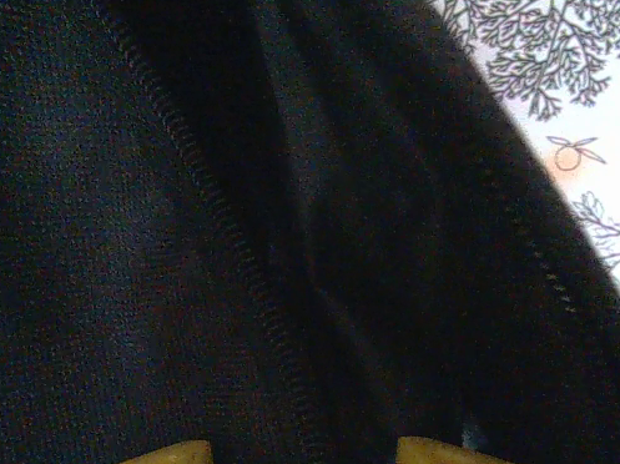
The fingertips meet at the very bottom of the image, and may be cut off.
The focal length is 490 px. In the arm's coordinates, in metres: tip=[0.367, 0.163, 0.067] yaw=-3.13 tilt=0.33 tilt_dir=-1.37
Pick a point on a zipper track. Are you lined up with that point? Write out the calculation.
Zipper track: at (318, 450)
Where the gripper would land: (305, 456)
Offset right in the picture ≈ 0.003 m
Offset up in the picture ≈ 0.002 m
Picture right, in the arm's axes = (cos(yaw), sin(yaw)) = (cos(-3.13), sin(-3.13)) = (-1.000, -0.012)
Picture up, in the arm's axes = (-sin(yaw), cos(yaw)) = (0.012, -1.000)
Move = offset right · picture right + offset up · picture up = 0.003 · (-1.000, -0.012) + 0.002 · (0.012, -1.000) = (-0.003, -0.002) m
Goal = tip + move = (0.367, 0.163) + (-0.003, -0.002) = (0.364, 0.161) m
Distance to move = √((-0.003)² + (-0.002)²) = 0.004 m
Lined up (within 0.02 m)? 0.004 < 0.02, so yes
